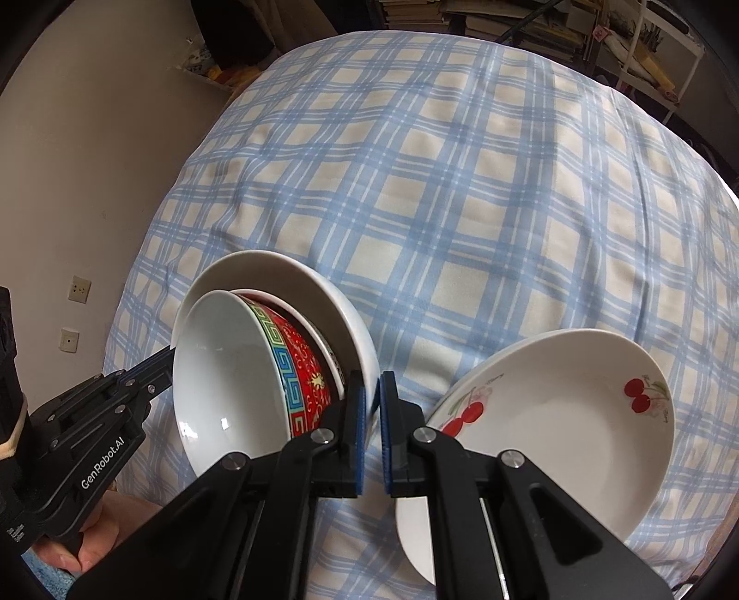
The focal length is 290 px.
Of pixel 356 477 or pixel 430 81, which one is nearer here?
pixel 356 477

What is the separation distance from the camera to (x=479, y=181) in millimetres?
173

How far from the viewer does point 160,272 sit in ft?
0.811

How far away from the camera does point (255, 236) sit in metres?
0.202

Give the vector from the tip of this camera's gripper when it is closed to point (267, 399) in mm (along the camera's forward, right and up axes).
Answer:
(8, -54, -12)

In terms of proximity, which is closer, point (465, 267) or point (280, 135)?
point (465, 267)

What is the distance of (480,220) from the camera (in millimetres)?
167

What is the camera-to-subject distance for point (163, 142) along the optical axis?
0.700 m

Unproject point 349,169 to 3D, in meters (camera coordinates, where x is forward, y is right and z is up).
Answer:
(0.192, -0.014, 0.100)

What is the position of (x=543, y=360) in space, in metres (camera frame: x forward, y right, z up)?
(0.126, 0.091, -0.028)

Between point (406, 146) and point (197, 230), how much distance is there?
0.211 meters

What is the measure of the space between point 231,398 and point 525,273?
18.7 centimetres

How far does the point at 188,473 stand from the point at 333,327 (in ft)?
0.675

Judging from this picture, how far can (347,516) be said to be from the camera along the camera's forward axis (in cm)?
15.4

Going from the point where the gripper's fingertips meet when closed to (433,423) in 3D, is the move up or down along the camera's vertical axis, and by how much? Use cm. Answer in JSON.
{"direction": "down", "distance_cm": 2.0}

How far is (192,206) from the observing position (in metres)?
0.260

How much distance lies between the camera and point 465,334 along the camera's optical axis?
0.519 feet

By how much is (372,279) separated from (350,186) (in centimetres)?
7.1

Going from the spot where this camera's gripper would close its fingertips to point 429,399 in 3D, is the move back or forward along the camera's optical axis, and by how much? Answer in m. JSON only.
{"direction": "forward", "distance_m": 0.028}

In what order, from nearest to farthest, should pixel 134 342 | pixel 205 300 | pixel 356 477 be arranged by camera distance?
pixel 356 477 < pixel 205 300 < pixel 134 342

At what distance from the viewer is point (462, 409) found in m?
0.134

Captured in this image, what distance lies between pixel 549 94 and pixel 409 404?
0.292 meters

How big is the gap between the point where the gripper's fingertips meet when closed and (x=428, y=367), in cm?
4.6

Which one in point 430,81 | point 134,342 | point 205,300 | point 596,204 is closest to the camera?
point 205,300

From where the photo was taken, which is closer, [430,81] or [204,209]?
[430,81]

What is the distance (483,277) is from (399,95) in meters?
0.185

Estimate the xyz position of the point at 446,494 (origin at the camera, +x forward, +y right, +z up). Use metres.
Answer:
(0.053, 0.018, -0.043)
